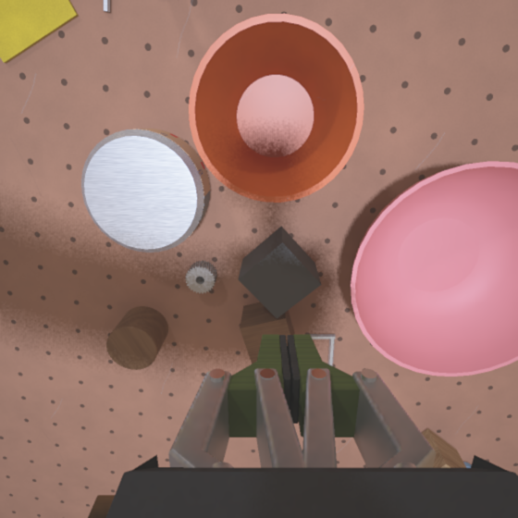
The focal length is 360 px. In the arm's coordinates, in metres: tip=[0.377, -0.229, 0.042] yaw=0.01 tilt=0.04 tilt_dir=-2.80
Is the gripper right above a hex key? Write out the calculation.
Hex key: pixel (331, 344)
Going straight down, the gripper lands at: (280, 250)
Error right in the image ≈ 0.048 m
Error up in the image ≈ -0.100 m
Image right, in the arm's axes = (cos(yaw), sin(yaw)) = (cos(0.01), sin(0.01)) = (1.000, 0.010)
Image up, in the arm's axes = (-sin(yaw), cos(yaw)) = (-0.010, 1.000)
Move = error right × image right + error up × image up = 0.048 × (1.000, 0.010) + (-0.100) × (-0.010, 1.000) = (0.049, -0.100) m
Target = tip + move = (0.377, -0.229) + (0.049, -0.100) = (0.426, -0.329) m
Length of the move = √(0.049² + (-0.100)²) = 0.111 m
Lined up (within 0.02 m)? 0.111 ≥ 0.02, so no
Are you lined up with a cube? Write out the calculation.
Cube: pixel (278, 273)
Going straight down, the gripper lands at: (280, 250)
Error right in the image ≈ -0.001 m
Error up in the image ≈ -0.017 m
Image right, in the arm's axes = (cos(yaw), sin(yaw)) = (cos(0.01), sin(0.01)) = (1.000, 0.010)
Image up, in the arm's axes = (-sin(yaw), cos(yaw)) = (-0.010, 1.000)
Move = error right × image right + error up × image up = -0.001 × (1.000, 0.010) + (-0.017) × (-0.010, 1.000) = (-0.001, -0.017) m
Target = tip + move = (0.377, -0.229) + (-0.001, -0.017) = (0.376, -0.246) m
Length of the move = √((-0.001)² + (-0.017)²) = 0.017 m
Lined up (within 0.02 m)? 0.017 < 0.02, so yes
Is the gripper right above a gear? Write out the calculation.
Gear: pixel (198, 280)
Going straight down, the gripper lands at: (280, 250)
Error right in the image ≈ -0.065 m
Error up in the image ≈ -0.039 m
Image right, in the arm's axes = (cos(yaw), sin(yaw)) = (cos(0.01), sin(0.01)) = (1.000, 0.010)
Image up, in the arm's axes = (-sin(yaw), cos(yaw)) = (-0.010, 1.000)
Move = error right × image right + error up × image up = -0.065 × (1.000, 0.010) + (-0.039) × (-0.010, 1.000) = (-0.065, -0.040) m
Target = tip + move = (0.377, -0.229) + (-0.065, -0.040) = (0.312, -0.269) m
Length of the move = √((-0.065)² + (-0.040)²) = 0.076 m
Lined up (within 0.02 m)? 0.076 ≥ 0.02, so no
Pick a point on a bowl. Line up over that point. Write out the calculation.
Bowl: pixel (444, 273)
Going straight down, the gripper lands at: (280, 250)
Error right in the image ≈ 0.133 m
Error up in the image ≈ -0.030 m
Image right, in the arm's axes = (cos(yaw), sin(yaw)) = (cos(0.01), sin(0.01)) = (1.000, 0.010)
Image up, in the arm's axes = (-sin(yaw), cos(yaw)) = (-0.010, 1.000)
Move = error right × image right + error up × image up = 0.133 × (1.000, 0.010) + (-0.030) × (-0.010, 1.000) = (0.133, -0.029) m
Target = tip + move = (0.377, -0.229) + (0.133, -0.029) = (0.510, -0.258) m
Length of the move = √(0.133² + (-0.029)²) = 0.136 m
Lined up already (within 0.02 m)? 0.136 ≥ 0.02, so no
